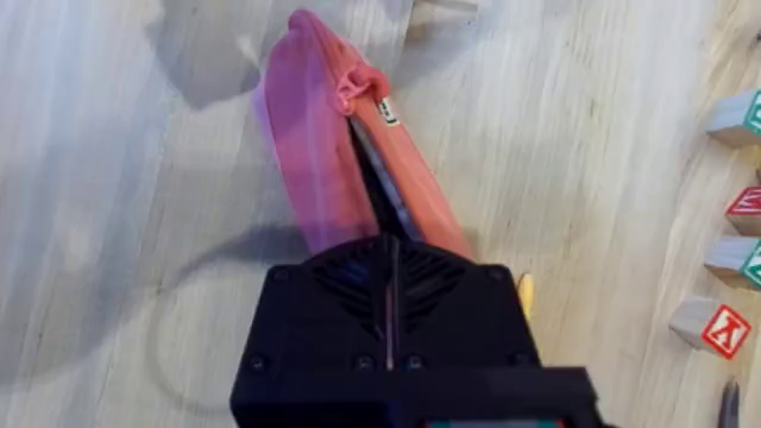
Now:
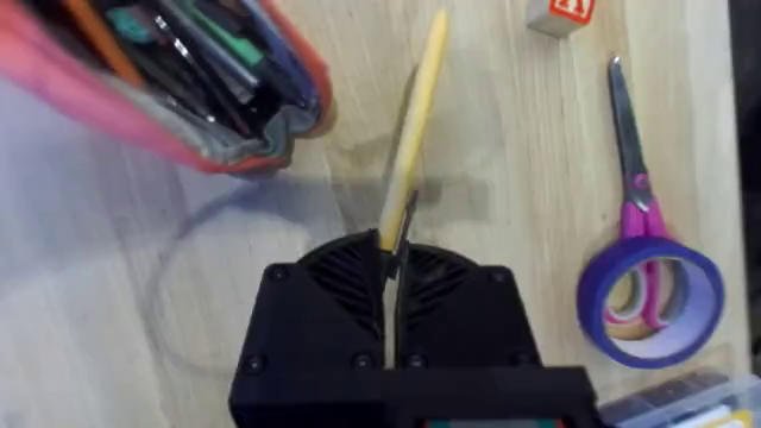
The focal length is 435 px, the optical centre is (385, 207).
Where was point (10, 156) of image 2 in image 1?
[213, 271]
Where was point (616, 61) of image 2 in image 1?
[734, 384]
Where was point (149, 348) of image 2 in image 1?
out of view
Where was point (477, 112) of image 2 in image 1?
[599, 377]
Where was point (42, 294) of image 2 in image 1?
[176, 393]
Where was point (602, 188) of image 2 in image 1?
out of view
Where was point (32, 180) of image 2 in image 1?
[220, 296]
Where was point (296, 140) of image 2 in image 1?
hidden
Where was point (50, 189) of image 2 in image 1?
[229, 309]
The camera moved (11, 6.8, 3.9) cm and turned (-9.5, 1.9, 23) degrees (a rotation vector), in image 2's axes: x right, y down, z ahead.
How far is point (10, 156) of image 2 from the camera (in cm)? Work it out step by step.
Same point in image 1: (213, 271)
Lens distortion: small
With the camera's turn undone = (213, 271) rotated by (9.5, -1.9, -23) degrees = (225, 265)
Disparity in x = 225 - 10 = 215 px
Pixels from centre = 225 - 385 = -160 px
Depth = (focal length * move right - pixels from centre * move ahead) / disparity = (435 * 11 - (-160) * 3.9) / 215 = (4785 - (-624)) / 215 = 5409 / 215 = 25.2 cm
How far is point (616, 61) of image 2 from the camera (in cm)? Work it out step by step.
Same point in image 1: (734, 384)
Lens distortion: small
With the camera's turn undone = (734, 384) rotated by (9.5, -1.9, -23) degrees = (728, 166)
Disparity in x = 728 - 616 = 112 px
Pixels from centre = 728 - 385 = 343 px
Depth = (focal length * move right - pixels from centre * move ahead) / disparity = (435 * 11 - 343 * 3.9) / 112 = (4785 - 1337.7) / 112 = 3447.3 / 112 = 30.8 cm
